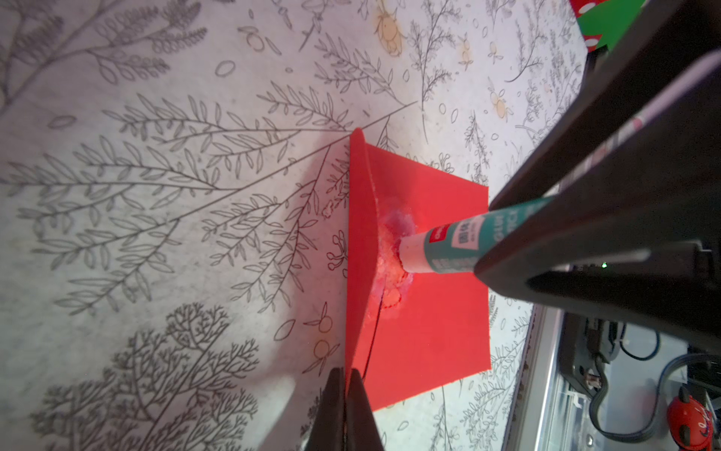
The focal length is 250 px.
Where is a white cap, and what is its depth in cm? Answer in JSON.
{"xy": [411, 252], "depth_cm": 10.6}
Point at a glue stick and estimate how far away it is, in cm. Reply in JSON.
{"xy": [447, 249], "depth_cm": 8.8}
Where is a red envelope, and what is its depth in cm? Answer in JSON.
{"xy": [417, 318], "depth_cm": 12.4}
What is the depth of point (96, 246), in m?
0.07
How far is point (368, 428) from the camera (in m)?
0.07
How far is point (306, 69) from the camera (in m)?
0.10
